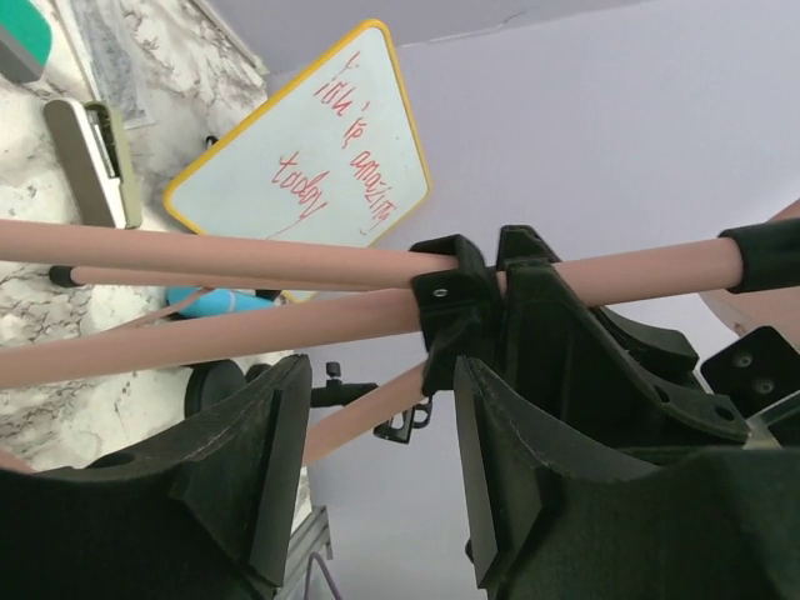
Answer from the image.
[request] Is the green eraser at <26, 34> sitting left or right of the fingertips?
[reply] left
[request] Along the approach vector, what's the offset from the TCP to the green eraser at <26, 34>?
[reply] about 27.4 centimeters
